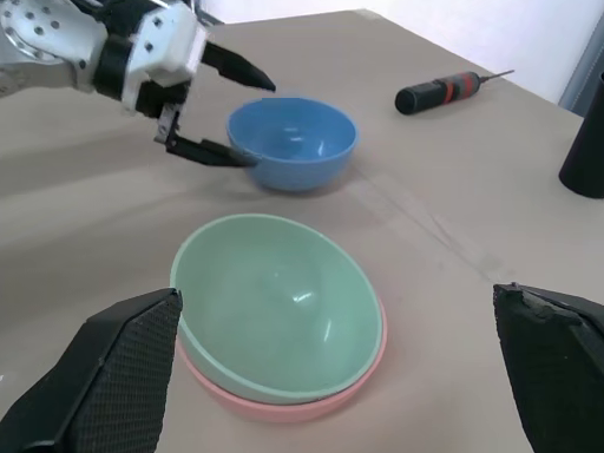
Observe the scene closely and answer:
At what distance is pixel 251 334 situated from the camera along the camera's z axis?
0.33 metres

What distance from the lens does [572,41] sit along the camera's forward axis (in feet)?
2.87

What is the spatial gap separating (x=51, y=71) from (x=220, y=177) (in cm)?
17.3

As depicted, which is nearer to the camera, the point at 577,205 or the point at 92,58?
the point at 92,58

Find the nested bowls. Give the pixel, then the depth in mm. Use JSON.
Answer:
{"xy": [276, 302], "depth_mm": 342}

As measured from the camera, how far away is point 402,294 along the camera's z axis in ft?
1.26

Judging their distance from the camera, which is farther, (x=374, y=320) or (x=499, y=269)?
(x=499, y=269)

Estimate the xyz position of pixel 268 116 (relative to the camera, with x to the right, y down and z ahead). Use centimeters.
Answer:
(-3.6, -11.8, 50.7)

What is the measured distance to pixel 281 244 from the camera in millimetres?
337

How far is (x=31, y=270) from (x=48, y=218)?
6.0cm

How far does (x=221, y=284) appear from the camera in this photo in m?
0.32

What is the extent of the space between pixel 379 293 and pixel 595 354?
31.8 cm

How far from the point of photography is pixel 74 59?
0.35 m

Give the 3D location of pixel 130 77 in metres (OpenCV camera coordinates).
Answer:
(-0.129, -0.112, 0.352)

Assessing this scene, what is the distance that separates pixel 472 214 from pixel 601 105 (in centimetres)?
17.1

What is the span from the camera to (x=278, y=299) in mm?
343

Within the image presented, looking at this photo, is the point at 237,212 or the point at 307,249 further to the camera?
the point at 237,212

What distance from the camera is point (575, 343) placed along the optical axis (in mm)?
70
